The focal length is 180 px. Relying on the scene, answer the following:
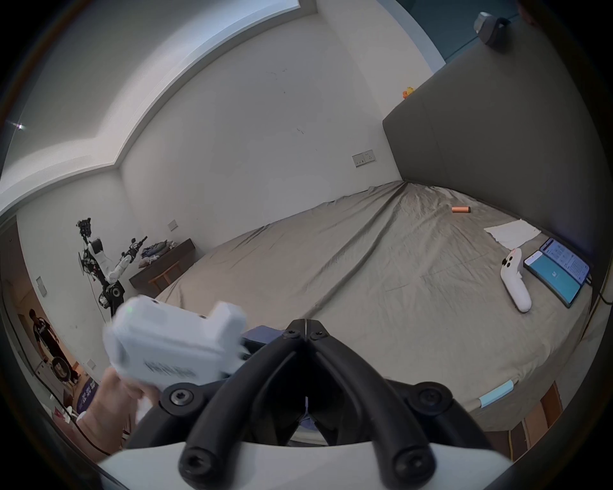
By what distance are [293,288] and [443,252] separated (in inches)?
16.29

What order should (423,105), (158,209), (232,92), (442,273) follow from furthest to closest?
(158,209) > (232,92) > (423,105) > (442,273)

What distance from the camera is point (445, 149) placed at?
53.2 centimetres

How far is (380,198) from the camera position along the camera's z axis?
985 mm

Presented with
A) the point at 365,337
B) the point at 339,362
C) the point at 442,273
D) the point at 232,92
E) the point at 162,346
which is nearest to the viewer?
the point at 339,362

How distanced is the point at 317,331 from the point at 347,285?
35.7cm

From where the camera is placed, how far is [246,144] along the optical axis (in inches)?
53.59

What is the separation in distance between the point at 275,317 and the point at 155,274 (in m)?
1.728

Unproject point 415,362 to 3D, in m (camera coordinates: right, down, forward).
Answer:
(0.155, 0.168, 0.193)

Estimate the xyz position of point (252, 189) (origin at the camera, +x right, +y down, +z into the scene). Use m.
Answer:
(-0.481, -0.500, 1.524)

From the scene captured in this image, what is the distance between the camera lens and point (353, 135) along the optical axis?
1233 millimetres

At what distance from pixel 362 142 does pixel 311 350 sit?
4.975 ft

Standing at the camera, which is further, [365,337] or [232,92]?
[232,92]

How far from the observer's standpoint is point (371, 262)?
47.3 centimetres

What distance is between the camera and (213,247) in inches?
72.59

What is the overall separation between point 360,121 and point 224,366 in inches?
62.58

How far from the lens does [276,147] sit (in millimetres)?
1351

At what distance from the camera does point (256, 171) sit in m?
1.455

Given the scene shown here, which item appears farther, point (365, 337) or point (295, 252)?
point (295, 252)

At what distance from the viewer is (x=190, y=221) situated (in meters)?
1.744

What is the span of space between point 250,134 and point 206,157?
19.94 inches

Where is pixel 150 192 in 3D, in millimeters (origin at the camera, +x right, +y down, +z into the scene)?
(-1961, -663, 1655)

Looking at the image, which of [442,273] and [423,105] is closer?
[442,273]
